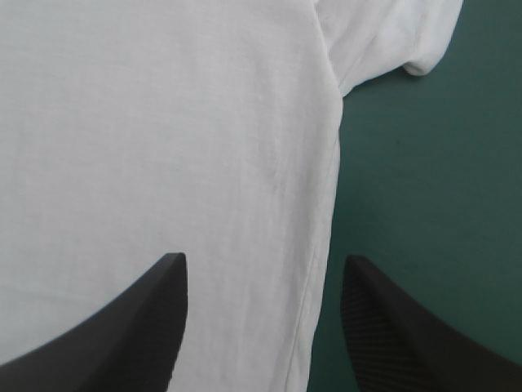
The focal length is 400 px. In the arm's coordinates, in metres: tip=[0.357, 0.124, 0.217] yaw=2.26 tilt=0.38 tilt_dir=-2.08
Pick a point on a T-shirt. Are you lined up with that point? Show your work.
T-shirt: pixel (169, 126)
Spot straight below the gripper: (291, 228)
Gap right in the image ≈ -0.083 m
Gap up in the image ≈ 0.064 m
Image right, in the arm's axes = (cos(yaw), sin(yaw)) = (cos(2.26), sin(2.26)) = (-0.636, 0.772)
Image up, in the arm's axes = (-sin(yaw), cos(yaw)) = (-0.772, -0.636)
Move = gap right * image right + gap up * image up = -0.083 * (-0.636, 0.772) + 0.064 * (-0.772, -0.636) = (0.003, -0.105) m
New position = tip + move = (0.357, 0.124) + (0.003, -0.105) = (0.360, 0.019) m
Distance to move = sqrt(0.003^2 + (-0.105)^2) = 0.105 m
Lined up (within 0.02 m)? 0.105 >= 0.02, so no
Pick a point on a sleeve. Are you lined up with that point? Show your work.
Sleeve: pixel (373, 37)
Spot straight below the gripper: (291, 228)
Gap right in the image ≈ 0.049 m
Gap up in the image ≈ 0.120 m
Image right, in the arm's axes = (cos(yaw), sin(yaw)) = (cos(2.26), sin(2.26)) = (-0.636, 0.772)
Image up, in the arm's axes = (-sin(yaw), cos(yaw)) = (-0.772, -0.636)
Move = gap right * image right + gap up * image up = 0.049 * (-0.636, 0.772) + 0.120 * (-0.772, -0.636) = (-0.124, -0.038) m
New position = tip + move = (0.357, 0.124) + (-0.124, -0.038) = (0.233, 0.086) m
Distance to move = sqrt((-0.124)^2 + (-0.038)^2) = 0.130 m
Lined up (within 0.02 m)? 0.130 >= 0.02, so no
